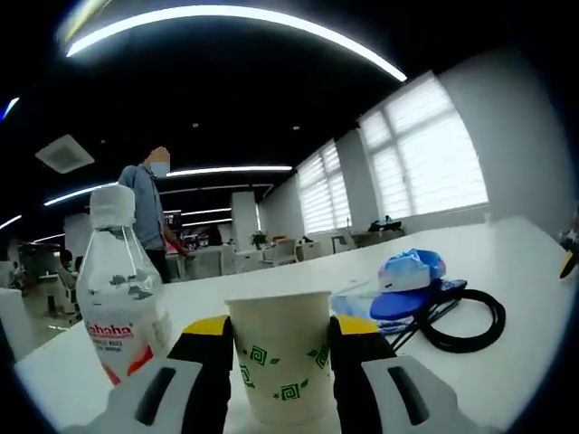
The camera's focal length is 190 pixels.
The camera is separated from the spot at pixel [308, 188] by 466.9 centimetres.
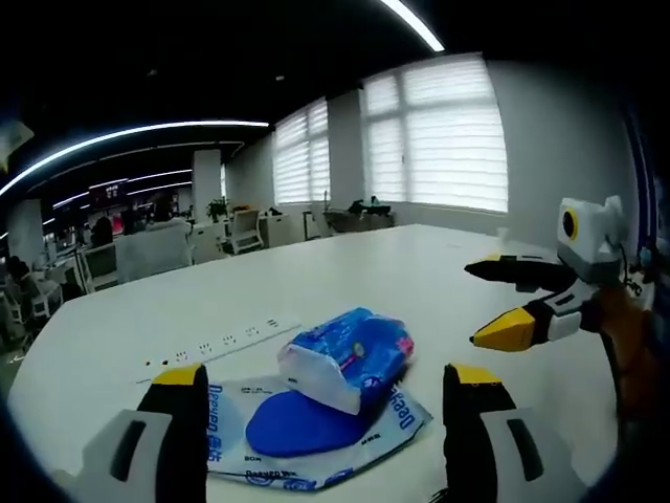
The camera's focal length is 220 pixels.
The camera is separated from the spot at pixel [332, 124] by 280.0 centimetres.
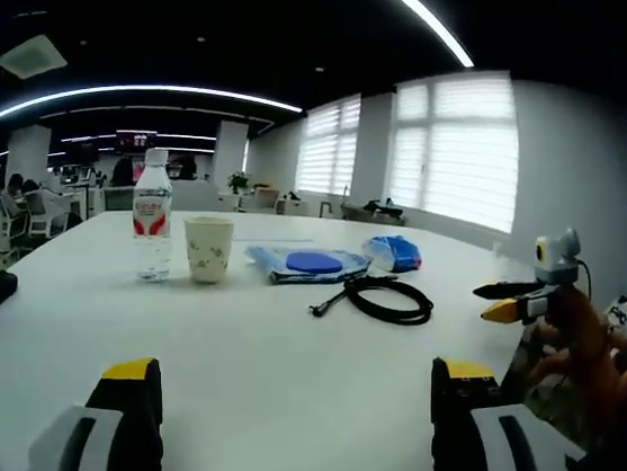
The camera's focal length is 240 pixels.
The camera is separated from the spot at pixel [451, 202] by 218.9 centimetres.
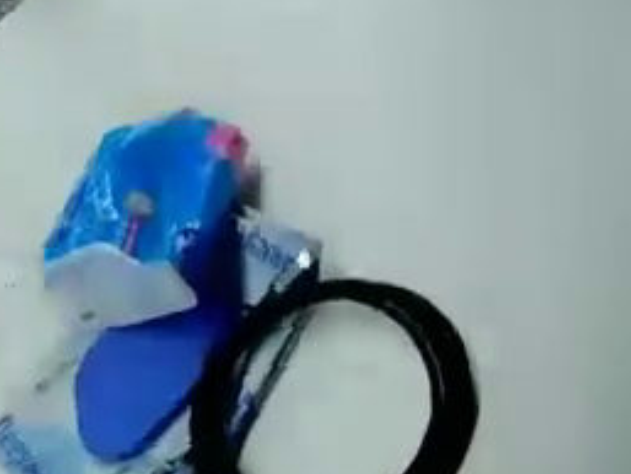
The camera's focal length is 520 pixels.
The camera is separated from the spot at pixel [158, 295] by 25.8 centimetres.
